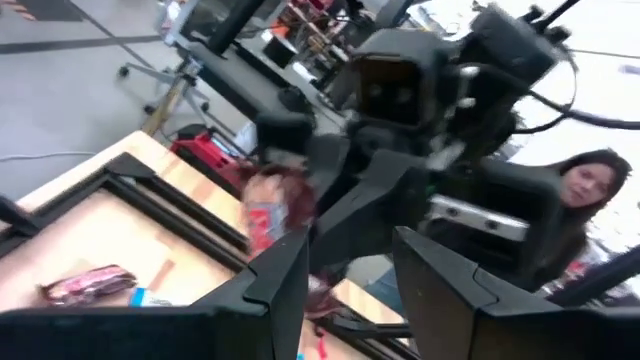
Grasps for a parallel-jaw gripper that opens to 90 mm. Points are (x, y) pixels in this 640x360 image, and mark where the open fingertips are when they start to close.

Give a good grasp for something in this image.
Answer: [[82, 264], [104, 305]]

